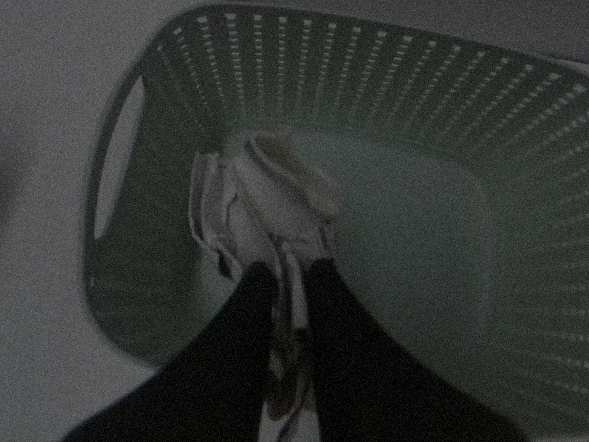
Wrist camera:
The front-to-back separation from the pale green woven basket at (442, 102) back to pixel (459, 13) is 63 mm.
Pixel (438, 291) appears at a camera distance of 238 mm.
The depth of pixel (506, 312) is 232 mm.
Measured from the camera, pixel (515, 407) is 190 mm away.
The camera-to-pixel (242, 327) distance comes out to 86 mm.
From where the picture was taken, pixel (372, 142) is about 253 mm away.
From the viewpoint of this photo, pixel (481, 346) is 233 mm away.
